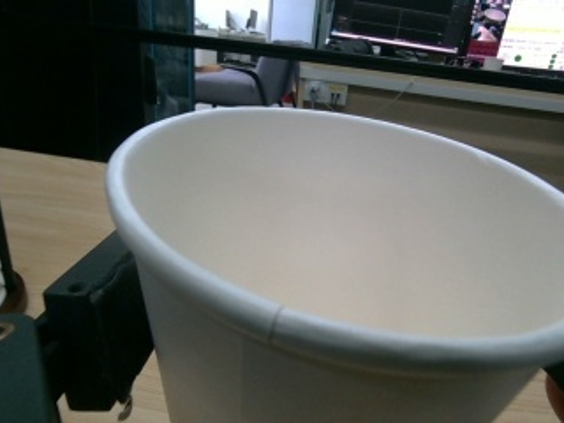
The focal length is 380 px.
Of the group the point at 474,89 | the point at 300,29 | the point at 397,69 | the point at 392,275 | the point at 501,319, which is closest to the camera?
the point at 501,319

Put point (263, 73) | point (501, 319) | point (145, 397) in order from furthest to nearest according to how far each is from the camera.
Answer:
point (263, 73) → point (145, 397) → point (501, 319)

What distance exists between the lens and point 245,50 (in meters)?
1.146

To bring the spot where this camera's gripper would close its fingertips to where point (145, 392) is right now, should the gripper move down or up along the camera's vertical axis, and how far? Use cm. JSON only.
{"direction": "down", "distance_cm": 9.6}

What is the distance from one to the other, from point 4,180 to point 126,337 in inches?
19.50

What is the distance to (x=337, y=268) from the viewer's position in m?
0.112

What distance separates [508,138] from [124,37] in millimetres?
1436

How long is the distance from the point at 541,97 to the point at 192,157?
5.445ft

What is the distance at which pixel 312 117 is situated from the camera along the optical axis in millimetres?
99

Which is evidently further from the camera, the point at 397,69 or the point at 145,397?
the point at 397,69

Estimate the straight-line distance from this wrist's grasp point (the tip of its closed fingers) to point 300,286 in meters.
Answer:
0.018

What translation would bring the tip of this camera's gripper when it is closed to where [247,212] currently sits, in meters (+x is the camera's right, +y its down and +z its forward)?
(-0.022, -0.006, -0.012)

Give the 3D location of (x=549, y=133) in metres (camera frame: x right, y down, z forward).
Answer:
(1.040, -0.306, 1.437)

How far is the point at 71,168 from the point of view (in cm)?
51.9

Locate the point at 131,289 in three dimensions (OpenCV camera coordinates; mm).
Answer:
(-28, 15, 72)

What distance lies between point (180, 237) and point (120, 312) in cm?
2.1

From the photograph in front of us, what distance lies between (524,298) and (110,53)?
62.20 inches

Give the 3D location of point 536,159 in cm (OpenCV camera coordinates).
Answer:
(102.5, -20.9, 148.8)

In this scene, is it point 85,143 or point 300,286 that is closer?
point 300,286

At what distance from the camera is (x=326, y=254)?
0.365 feet

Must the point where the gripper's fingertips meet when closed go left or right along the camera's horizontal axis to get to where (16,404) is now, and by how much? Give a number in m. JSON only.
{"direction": "left", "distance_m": 0.046}

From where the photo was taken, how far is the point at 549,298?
0.067 meters

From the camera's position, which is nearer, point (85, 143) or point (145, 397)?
point (145, 397)

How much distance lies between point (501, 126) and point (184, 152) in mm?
1670

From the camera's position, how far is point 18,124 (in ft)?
4.295

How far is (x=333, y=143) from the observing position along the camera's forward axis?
101 millimetres

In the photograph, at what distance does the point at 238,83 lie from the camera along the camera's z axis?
326.5 cm
